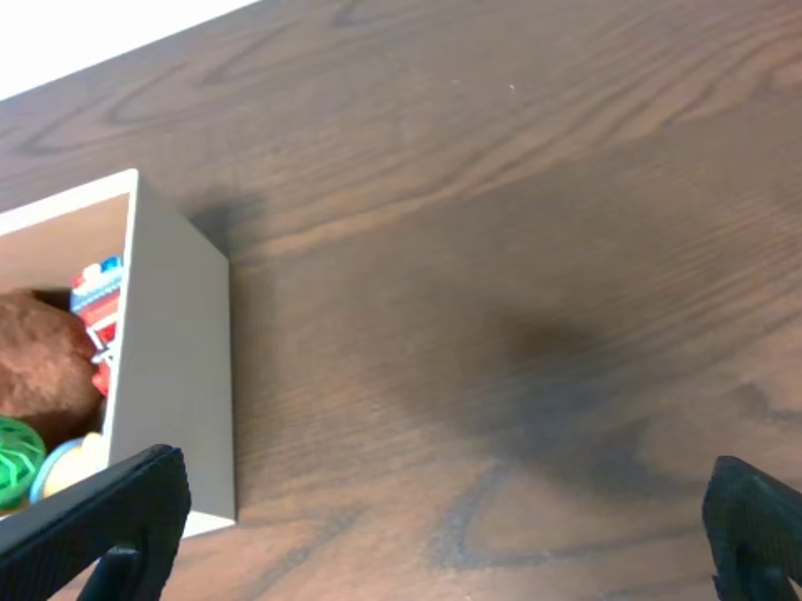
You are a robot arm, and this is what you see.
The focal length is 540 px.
Along the line the hand is pointing, how far ahead of the fingertips does the plush located at (5,348) lie? I need it in m.
approx. 0.188 metres
quick check: the plush located at (5,348) left or right of the tool tip
left
